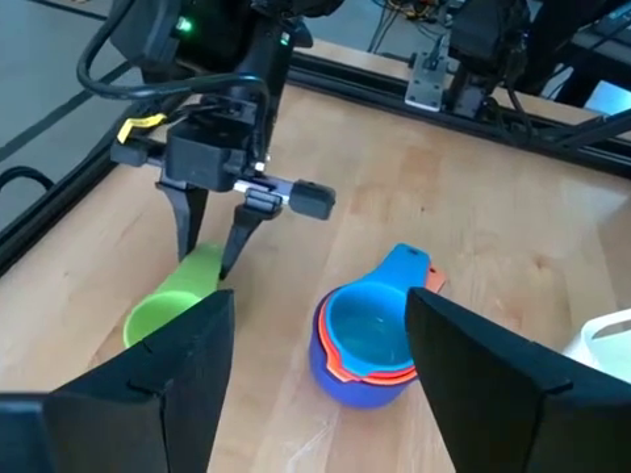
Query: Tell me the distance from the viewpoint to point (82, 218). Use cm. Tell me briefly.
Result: The depth is 40.1 cm.
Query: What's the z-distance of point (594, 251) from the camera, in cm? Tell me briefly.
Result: About 48.9 cm from the camera.
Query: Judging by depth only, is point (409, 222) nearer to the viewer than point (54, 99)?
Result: yes
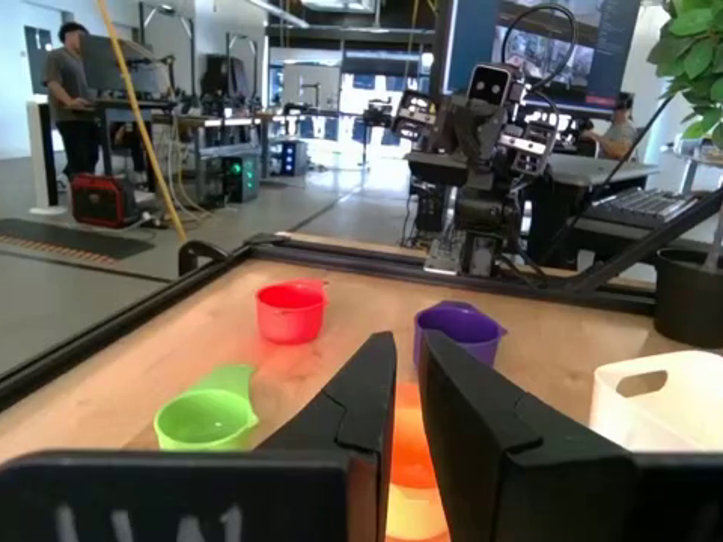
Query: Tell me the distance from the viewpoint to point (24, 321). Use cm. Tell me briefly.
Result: The depth is 236.4 cm.
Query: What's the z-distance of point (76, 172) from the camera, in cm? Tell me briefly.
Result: About 407.4 cm from the camera.
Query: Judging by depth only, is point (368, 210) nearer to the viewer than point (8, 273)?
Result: no
